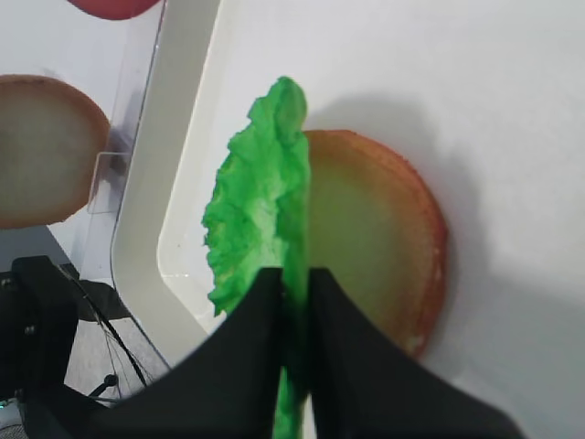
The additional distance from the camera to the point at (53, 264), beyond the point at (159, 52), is 214 millimeters.
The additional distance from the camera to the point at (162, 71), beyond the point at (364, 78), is 55 millimeters.
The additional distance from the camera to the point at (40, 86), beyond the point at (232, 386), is 185 millimeters.
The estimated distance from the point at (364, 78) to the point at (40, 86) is 185 millimeters.
